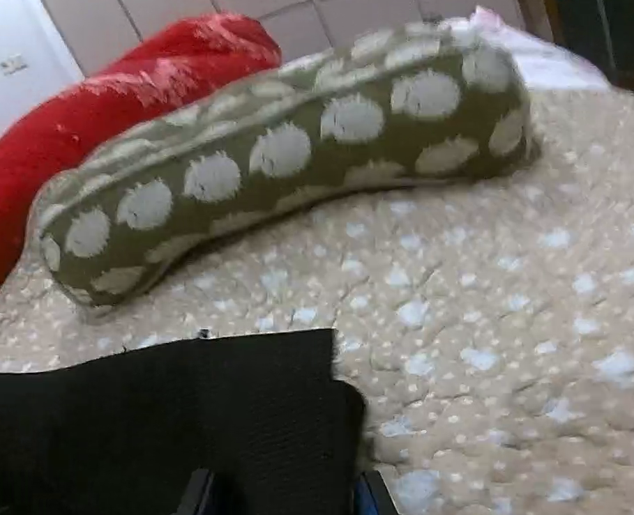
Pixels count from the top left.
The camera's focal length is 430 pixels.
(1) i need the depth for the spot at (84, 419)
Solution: Along the camera's viewing axis, the spot at (84, 419) is 14.3 cm out.
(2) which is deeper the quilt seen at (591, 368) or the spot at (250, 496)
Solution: Seen from the camera, of the quilt seen at (591, 368) and the spot at (250, 496) the further one is the quilt seen at (591, 368).
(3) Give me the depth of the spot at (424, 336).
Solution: The estimated depth of the spot at (424, 336) from the camera is 19.3 cm.
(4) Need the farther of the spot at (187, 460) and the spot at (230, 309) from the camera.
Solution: Looking at the spot at (187, 460) and the spot at (230, 309), the one further back is the spot at (230, 309).
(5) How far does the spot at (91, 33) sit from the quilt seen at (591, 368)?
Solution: The 3D distance between the quilt seen at (591, 368) and the spot at (91, 33) comes to 255.8 cm.
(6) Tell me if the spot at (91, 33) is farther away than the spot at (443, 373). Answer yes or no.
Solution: yes
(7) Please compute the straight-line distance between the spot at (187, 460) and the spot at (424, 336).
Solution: The estimated distance from the spot at (424, 336) to the spot at (187, 460) is 11.9 cm.
